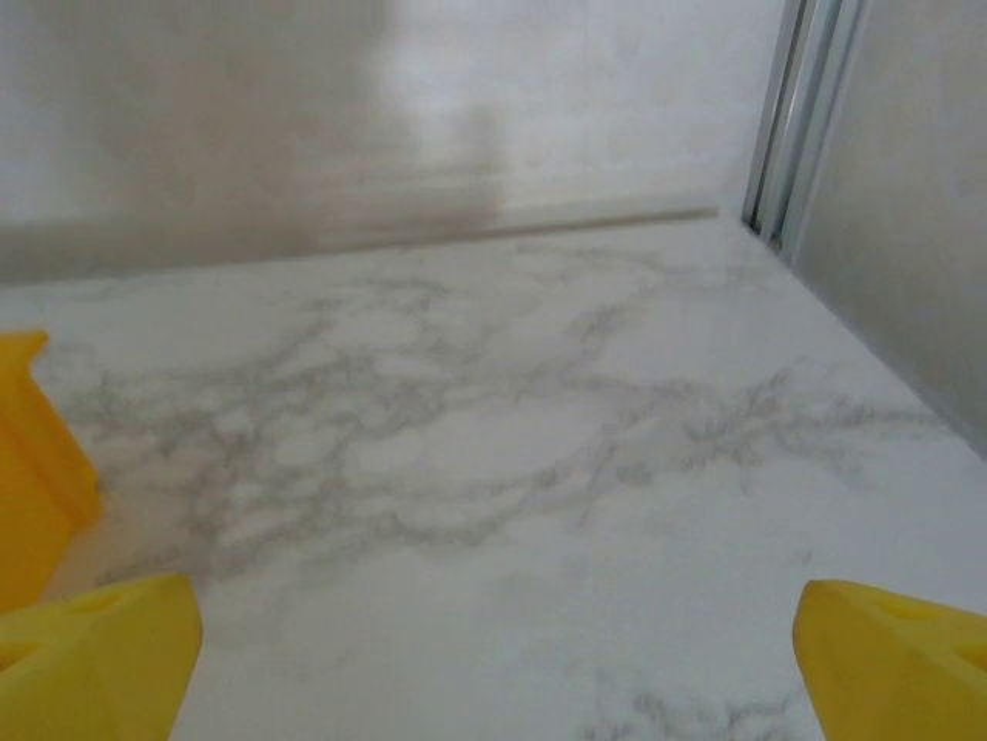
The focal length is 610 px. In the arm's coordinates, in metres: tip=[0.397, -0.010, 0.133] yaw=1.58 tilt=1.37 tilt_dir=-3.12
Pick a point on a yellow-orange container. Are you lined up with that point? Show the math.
Yellow-orange container: pixel (34, 463)
Where the gripper would land if lowered vertically: below the picture
Error right in the picture ≈ -0.177 m
Error up in the picture ≈ 0.106 m
Picture right, in the arm's axes = (cos(yaw), sin(yaw)) = (cos(1.58), sin(1.58)) = (-0.009, 1.000)
Picture up, in the arm's axes = (-sin(yaw), cos(yaw)) = (-1.000, -0.009)
Move = error right × picture right + error up × picture up = -0.177 × (-0.009, 1.000) + 0.106 × (-1.000, -0.009) = (-0.104, -0.178) m
New position = tip + move = (0.397, -0.010) + (-0.104, -0.178) = (0.293, -0.188) m
Length of the move = √((-0.104)² + (-0.178)²) = 0.206 m
Lined up (within 0.02 m)? 0.206 ≥ 0.02, so no
